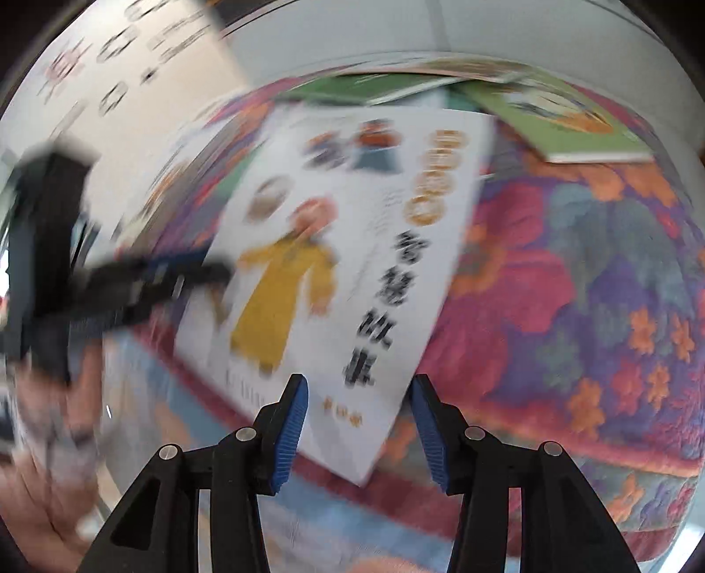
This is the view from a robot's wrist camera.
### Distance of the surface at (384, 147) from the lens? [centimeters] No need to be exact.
17cm

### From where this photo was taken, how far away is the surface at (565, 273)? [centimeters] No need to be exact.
12cm

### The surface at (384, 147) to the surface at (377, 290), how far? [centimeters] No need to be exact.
11cm

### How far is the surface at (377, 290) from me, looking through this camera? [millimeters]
147mm

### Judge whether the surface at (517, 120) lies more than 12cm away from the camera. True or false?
true

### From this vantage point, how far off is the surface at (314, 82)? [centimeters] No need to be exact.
28cm

